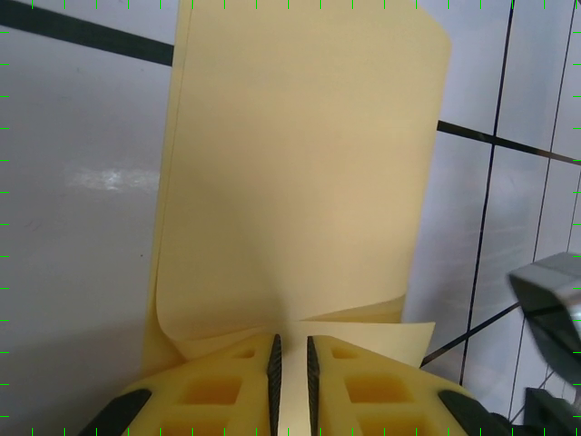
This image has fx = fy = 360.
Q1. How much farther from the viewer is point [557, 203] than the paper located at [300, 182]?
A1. About 7 inches.

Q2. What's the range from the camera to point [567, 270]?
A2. About 5 inches.

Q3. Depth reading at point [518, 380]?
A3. About 11 inches.

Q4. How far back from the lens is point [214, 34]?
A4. About 3 inches.

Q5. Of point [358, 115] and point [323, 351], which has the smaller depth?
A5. Point [323, 351].

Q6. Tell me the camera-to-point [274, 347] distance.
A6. About 3 inches.

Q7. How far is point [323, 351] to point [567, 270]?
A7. About 4 inches.

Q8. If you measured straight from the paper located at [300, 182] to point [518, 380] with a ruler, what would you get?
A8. About 11 inches.

